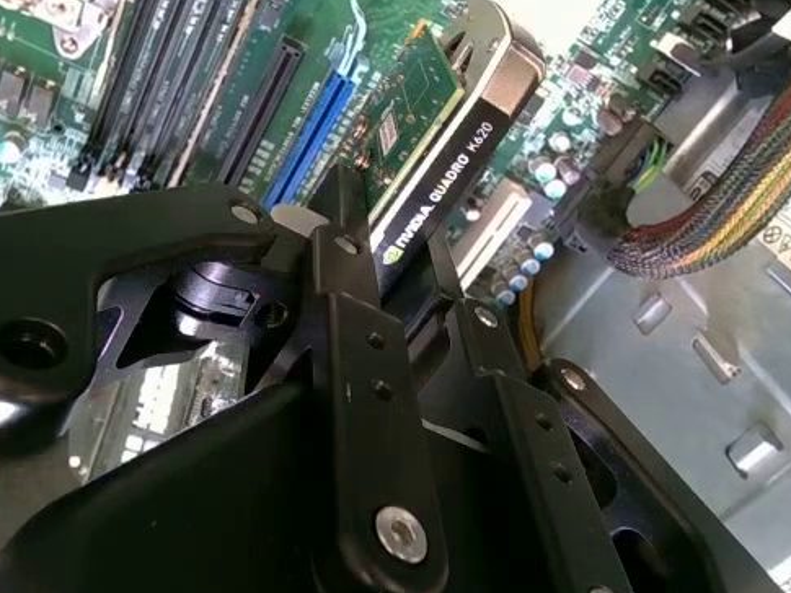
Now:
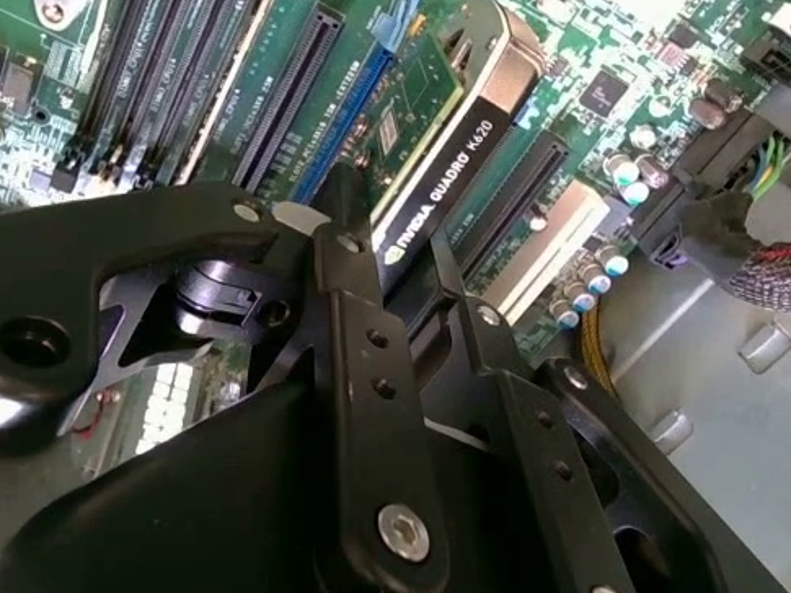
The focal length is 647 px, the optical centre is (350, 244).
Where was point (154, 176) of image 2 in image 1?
[151, 178]
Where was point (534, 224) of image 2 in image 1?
[470, 215]
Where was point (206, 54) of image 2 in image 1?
[193, 77]
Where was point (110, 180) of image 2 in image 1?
[115, 181]
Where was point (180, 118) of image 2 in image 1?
[172, 129]
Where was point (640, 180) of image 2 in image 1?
[557, 177]
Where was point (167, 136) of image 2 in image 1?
[162, 144]
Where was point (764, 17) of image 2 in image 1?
[651, 43]
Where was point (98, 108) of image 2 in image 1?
[105, 121]
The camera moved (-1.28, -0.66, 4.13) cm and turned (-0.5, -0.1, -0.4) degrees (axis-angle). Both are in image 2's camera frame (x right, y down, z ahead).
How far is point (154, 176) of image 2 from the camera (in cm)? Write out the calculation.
Match in image 1: (151, 178)
Lens distortion: small
Corrected for the turn = (151, 178) rotated by (0.5, 0.1, 0.4) degrees = (153, 171)
Shift in y = 171 - 176 = -5 px, too small to triangulate
Depth ≈ 20.1 cm
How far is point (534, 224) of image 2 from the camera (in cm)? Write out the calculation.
Match in image 1: (470, 215)
Lens distortion: small
Corrected for the turn = (470, 215) rotated by (0.5, 0.1, 0.4) degrees = (471, 210)
Shift in x = 471 - 534 = -63 px
Pixels from centre = 471 - 350 = 121 px
Depth = (focal length * move right - pixels from centre * move ahead) / shift = (647 * (-1.28) - 121 * 4.13) / (-63) = (-828.16 - 499.73) / (-63) = -1327.89 / (-63) = 21.1 cm
